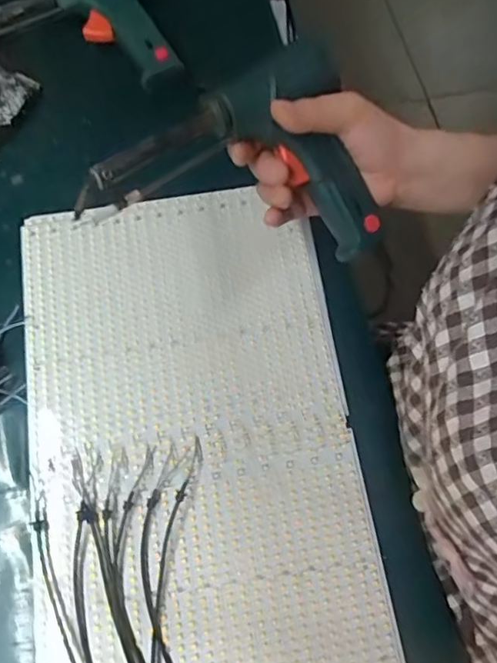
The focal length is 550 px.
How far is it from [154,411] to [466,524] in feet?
0.756

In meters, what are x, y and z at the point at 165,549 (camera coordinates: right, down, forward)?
(-0.058, 0.151, 0.370)

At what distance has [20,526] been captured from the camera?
37.9 centimetres

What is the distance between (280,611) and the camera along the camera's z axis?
1.172 feet

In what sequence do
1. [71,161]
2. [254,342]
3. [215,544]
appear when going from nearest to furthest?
[215,544] < [254,342] < [71,161]

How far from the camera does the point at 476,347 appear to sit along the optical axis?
0.258 meters

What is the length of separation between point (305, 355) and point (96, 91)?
0.309 m

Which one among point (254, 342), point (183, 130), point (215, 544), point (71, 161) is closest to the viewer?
point (183, 130)

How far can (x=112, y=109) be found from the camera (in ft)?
1.658

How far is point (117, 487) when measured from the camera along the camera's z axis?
383 millimetres

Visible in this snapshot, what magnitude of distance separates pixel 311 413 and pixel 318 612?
0.442 feet

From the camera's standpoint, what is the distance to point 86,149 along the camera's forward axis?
505 mm

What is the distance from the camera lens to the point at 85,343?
0.424m

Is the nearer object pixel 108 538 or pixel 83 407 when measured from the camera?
pixel 108 538

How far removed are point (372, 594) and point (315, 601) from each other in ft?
0.126

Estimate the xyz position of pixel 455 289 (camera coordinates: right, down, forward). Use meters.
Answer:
(0.108, -0.021, 0.293)

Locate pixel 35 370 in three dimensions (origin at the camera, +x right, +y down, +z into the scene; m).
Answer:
(-0.164, 0.031, 0.414)

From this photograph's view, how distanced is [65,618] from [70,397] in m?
0.153

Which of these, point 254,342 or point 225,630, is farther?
point 254,342

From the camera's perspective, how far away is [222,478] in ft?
1.271

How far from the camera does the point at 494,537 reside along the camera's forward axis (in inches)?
9.38

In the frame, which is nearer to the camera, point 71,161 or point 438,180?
point 438,180

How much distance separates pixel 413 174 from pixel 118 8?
321 millimetres
